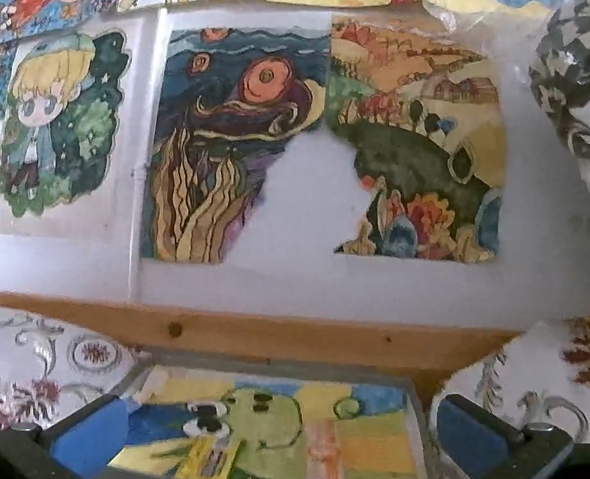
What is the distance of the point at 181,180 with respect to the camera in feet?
2.298

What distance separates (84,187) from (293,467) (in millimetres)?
534

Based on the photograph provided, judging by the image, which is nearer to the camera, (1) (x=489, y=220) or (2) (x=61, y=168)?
(1) (x=489, y=220)

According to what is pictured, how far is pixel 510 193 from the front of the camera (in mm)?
654

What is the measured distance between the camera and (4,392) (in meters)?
0.443

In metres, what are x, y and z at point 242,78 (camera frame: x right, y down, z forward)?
(-0.078, -0.246, 0.698)

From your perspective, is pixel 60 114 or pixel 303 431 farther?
pixel 60 114

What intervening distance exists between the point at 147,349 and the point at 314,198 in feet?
1.040

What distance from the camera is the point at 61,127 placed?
72.5cm

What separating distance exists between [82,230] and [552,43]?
27.70 inches

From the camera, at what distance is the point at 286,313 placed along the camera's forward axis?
682 mm

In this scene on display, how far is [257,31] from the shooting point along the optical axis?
69.8 centimetres

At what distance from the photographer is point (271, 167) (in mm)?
690

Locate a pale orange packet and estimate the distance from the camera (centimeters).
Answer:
[323,460], 41.0 centimeters

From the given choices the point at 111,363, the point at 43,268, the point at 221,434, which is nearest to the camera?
the point at 221,434

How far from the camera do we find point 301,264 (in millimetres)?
683

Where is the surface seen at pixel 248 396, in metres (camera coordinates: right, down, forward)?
(-0.060, 0.200, 0.588)

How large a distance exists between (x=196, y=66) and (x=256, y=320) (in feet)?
1.315
